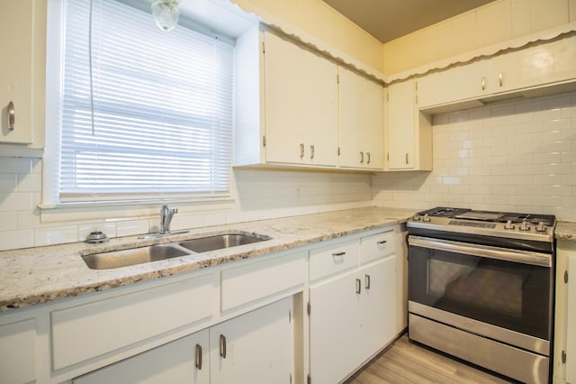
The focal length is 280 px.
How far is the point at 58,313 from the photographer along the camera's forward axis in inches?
30.9

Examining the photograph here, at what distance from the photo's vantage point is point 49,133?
4.27 ft

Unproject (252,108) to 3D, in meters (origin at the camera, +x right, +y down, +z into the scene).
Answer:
(-0.23, -0.53, 1.77)

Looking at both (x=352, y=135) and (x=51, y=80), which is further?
(x=352, y=135)

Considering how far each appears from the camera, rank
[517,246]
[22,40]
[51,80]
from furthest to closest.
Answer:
[517,246] → [51,80] → [22,40]

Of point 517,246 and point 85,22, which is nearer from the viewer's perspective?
point 85,22

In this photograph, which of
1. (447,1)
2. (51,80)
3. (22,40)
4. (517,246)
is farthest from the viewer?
(447,1)

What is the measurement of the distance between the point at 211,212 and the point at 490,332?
1955mm

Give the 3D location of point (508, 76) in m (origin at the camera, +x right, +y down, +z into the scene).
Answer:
(1.60, -0.84, 2.01)

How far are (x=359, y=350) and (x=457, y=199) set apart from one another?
1.63 metres

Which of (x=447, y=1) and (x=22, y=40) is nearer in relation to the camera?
(x=22, y=40)

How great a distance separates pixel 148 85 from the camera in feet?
5.23

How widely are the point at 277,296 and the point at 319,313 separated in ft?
1.04

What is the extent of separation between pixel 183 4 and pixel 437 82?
2.03 m

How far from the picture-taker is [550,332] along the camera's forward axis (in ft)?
5.20

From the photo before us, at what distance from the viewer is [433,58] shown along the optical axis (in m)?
2.58

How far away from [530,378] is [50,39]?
3140mm

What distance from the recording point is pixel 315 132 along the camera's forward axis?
2.02m

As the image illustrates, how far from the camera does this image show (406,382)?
1734 mm

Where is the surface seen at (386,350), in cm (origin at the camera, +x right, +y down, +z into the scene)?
(74, 118, 207)

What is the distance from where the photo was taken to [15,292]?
73 cm

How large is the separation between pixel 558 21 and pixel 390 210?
1832mm

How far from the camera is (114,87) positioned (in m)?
1.48
